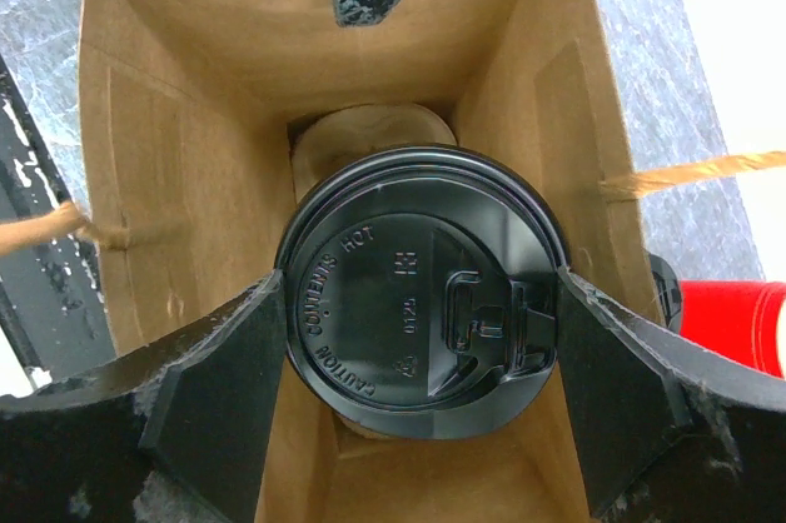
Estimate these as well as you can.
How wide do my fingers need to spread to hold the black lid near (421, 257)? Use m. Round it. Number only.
0.07
